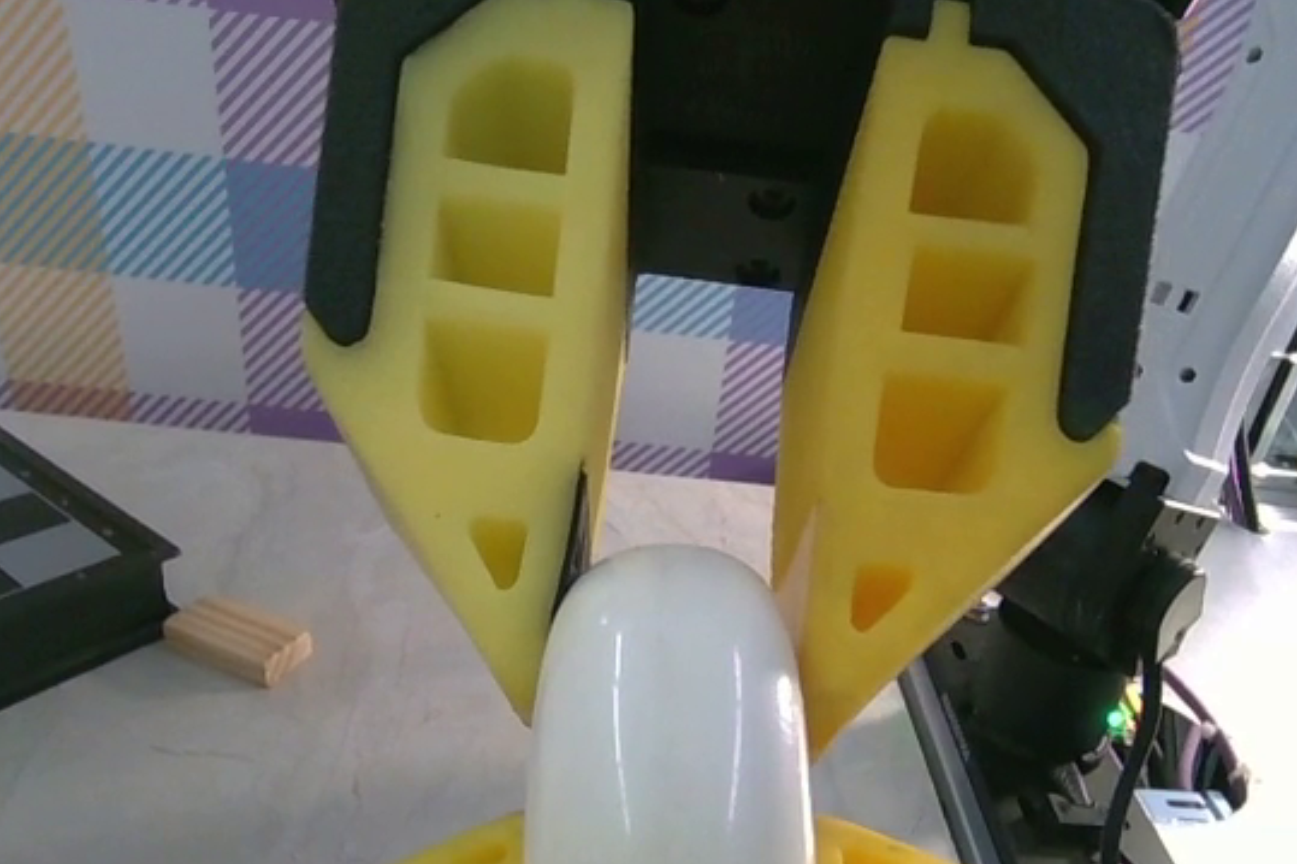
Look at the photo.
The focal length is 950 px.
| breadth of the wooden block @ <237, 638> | 3.3 cm |
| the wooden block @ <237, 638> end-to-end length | 6.4 cm |
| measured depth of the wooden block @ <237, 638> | 42.6 cm |
